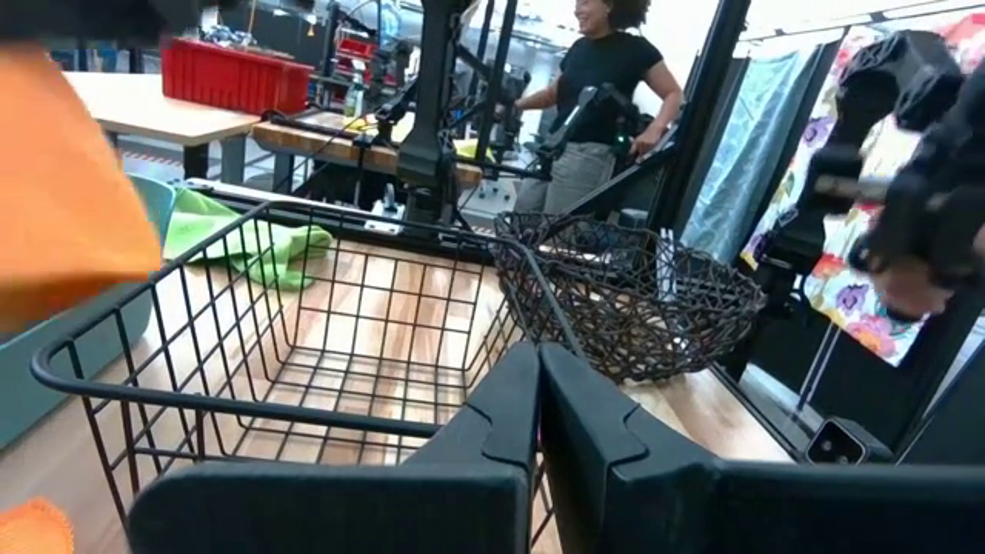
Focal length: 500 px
How far is the orange towel at (36, 528) from where the fingertips are (centimeters)? Answer in a sentence. I'd put it at 24.7 cm.
